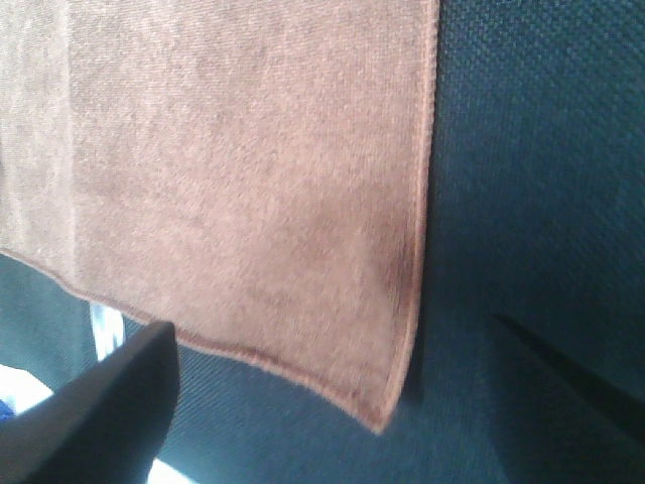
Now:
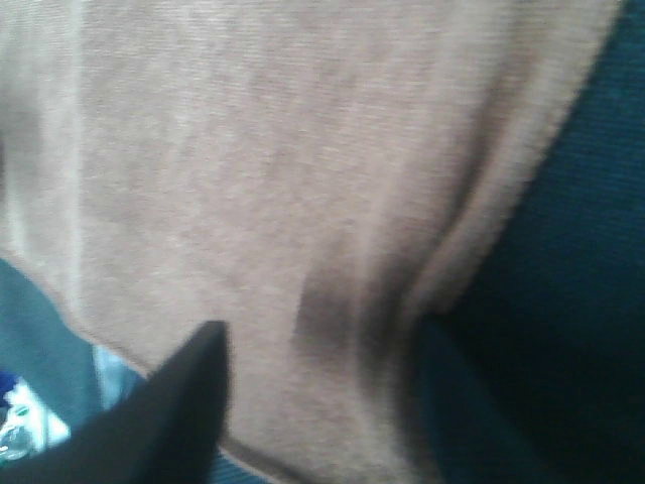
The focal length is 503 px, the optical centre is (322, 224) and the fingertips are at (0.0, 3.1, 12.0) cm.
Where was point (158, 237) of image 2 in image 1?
[135, 202]
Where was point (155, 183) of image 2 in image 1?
[130, 158]
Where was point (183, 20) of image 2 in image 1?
[144, 29]
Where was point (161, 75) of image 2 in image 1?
[131, 72]
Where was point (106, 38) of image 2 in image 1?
[88, 50]
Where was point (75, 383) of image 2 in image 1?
[70, 345]
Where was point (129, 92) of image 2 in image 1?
[108, 89]
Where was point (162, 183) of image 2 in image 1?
[136, 157]
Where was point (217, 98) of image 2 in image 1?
[173, 82]
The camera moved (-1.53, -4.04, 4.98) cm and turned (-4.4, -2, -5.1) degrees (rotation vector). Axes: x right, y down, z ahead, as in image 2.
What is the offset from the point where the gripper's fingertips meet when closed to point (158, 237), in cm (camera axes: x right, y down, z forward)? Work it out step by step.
In image 1: (135, 202)
Lens distortion: small
Without the rotation = (135, 202) rotated by (4.4, 2, 5.1) degrees = (158, 148)
Shift in y = 148 - 237 = -89 px
Pixels from centre = 148 - 224 = -76 px
Depth = (focal length × move down - pixels from centre × move ahead) / shift = (503 × (-4.04) - (-76) × 4.98) / (-89) = (-2032.12 - (-378.48)) / (-89) = -1653.64 / (-89) = 18.6 cm
Right of the camera = (x - centre x) × depth / focal length = (158 - 322) × 18.6 / 503 = -6.1 cm
Down from the camera = (y - centre y) × depth / focal length = (237 - 224) × 18.6 / 503 = 0.5 cm
Offset = (right, down, depth) - fingertips = (-6.1, 0.5, 18.6) - (0.0, 3.1, 12.0) = (-6.1, -2.6, 6.6) cm
Is that point where the fingertips would close? no
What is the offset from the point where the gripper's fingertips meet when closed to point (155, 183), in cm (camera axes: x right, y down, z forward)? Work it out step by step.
In image 1: (130, 158)
Lens distortion: small
Without the rotation = (130, 158) rotated by (4.4, 2, 5.1) degrees = (156, 103)
Shift in y = 103 - 183 = -80 px
Pixels from centre = 103 - 224 = -121 px
Depth = (focal length × move down - pixels from centre × move ahead) / shift = (503 × (-4.04) - (-121) × 4.98) / (-80) = (-2032.12 - (-602.58)) / (-80) = -1429.54 / (-80) = 17.9 cm
Right of the camera = (x - centre x) × depth / focal length = (155 - 322) × 17.9 / 503 = -5.9 cm
Down from the camera = (y - centre y) × depth / focal length = (183 - 224) × 17.9 / 503 = -1.5 cm
Offset = (right, down, depth) - fingertips = (-5.9, -1.5, 17.9) - (0.0, 3.1, 12.0) = (-5.9, -4.6, 5.9) cm
Is that point where the fingertips would close? no
